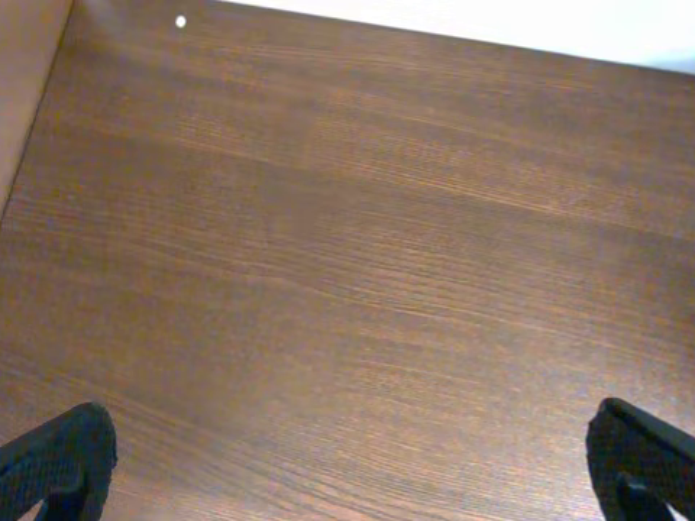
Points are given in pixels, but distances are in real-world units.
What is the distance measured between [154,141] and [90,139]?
0.059m

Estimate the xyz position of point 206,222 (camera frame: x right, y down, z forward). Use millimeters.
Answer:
(-120, -33, 406)

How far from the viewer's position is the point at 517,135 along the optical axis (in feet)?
1.314

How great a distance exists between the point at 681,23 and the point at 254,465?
47.5 cm

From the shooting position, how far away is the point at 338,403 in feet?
1.224

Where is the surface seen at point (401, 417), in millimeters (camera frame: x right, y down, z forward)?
(43, 124, 368)

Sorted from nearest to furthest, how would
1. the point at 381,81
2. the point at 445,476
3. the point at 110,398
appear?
the point at 445,476 < the point at 110,398 < the point at 381,81

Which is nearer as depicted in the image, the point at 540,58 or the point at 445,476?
the point at 445,476

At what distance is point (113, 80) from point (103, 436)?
1.410 ft

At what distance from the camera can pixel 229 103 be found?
1.388 feet

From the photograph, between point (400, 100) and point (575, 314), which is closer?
point (575, 314)

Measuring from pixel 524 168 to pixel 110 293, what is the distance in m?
0.366

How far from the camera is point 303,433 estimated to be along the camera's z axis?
0.371 metres

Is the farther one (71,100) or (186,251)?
(71,100)

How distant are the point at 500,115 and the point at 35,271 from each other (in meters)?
0.423

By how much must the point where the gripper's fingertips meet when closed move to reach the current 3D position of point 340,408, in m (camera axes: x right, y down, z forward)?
(-0.007, 0.084, 0.277)

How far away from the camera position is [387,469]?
36.2 centimetres

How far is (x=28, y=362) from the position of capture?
0.396 meters

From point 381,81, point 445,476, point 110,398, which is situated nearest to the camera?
point 445,476

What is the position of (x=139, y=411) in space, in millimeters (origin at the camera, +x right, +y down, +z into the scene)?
(-167, 122, 383)

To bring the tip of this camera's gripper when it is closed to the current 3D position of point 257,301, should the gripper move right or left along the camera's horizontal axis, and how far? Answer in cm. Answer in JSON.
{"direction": "left", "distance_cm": 7.6}

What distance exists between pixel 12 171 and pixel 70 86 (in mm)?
93

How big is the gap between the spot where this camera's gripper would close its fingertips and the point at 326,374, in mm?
289

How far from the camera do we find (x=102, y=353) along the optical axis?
392mm

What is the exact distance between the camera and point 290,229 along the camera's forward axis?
40.0 cm

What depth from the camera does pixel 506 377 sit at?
0.368 meters

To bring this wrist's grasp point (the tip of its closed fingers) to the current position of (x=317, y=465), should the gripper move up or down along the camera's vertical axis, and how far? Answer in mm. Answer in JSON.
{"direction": "down", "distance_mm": 126}
